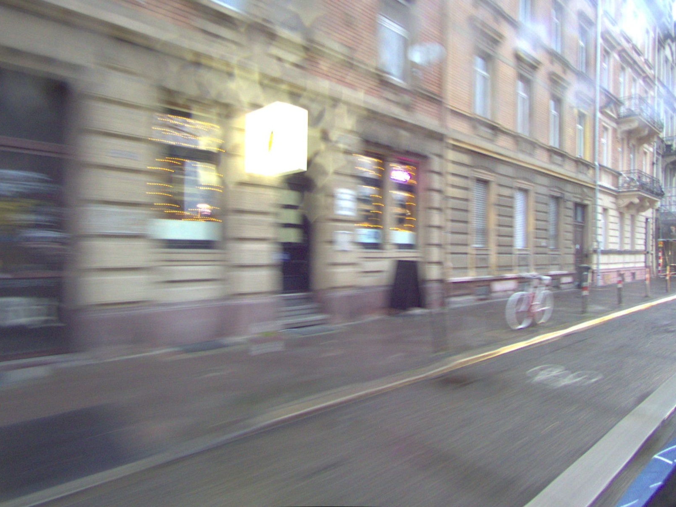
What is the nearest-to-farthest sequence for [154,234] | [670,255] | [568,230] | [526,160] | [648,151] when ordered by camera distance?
[154,234] → [526,160] → [568,230] → [648,151] → [670,255]

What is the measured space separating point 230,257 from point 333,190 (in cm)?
244

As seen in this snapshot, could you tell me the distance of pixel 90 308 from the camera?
552 centimetres

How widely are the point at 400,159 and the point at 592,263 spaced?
12.5 meters

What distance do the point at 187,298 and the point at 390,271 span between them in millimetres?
4736

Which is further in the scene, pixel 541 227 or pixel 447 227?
pixel 541 227

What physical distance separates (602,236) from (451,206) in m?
11.5

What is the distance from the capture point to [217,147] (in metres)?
6.88

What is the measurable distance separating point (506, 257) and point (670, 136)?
21.3 m

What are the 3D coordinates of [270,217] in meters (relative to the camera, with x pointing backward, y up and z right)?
(-7.17, 0.60, -1.16)

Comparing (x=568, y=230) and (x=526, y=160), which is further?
(x=568, y=230)

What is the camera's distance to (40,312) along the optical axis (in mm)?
5332

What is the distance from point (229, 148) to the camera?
6.81m

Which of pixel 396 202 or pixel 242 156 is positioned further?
pixel 396 202

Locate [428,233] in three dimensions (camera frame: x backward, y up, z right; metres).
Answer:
(-10.31, 0.48, 2.20)

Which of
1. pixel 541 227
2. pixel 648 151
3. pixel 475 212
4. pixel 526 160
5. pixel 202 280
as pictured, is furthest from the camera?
pixel 648 151

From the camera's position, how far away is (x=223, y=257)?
22.3 ft

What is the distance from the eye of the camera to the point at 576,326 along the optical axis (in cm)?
885

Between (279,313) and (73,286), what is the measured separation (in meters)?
3.08

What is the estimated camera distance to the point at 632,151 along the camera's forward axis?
70.2 feet

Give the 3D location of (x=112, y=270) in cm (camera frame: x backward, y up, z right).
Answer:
(-555, -22, -302)

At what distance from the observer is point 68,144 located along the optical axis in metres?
5.49

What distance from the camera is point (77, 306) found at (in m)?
5.60
